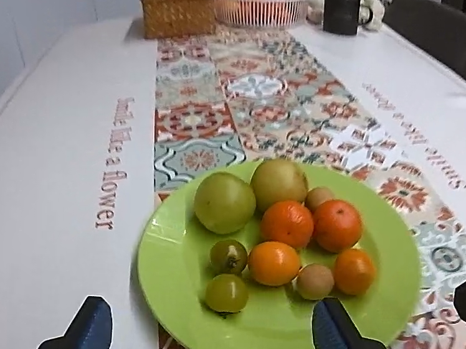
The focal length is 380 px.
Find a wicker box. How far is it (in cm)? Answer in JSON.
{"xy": [179, 5], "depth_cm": 71.9}
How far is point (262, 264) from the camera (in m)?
0.257
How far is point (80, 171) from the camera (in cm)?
40.3
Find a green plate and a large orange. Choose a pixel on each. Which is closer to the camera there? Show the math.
Green plate: at (266, 340), depth ≈ 23.1 cm
Large orange: at (286, 222), depth ≈ 27.4 cm
Comparison: 23.1 < 27.4
Closer: green plate
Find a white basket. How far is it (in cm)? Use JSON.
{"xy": [276, 3], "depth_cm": 76.0}
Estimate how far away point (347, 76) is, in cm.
57.9
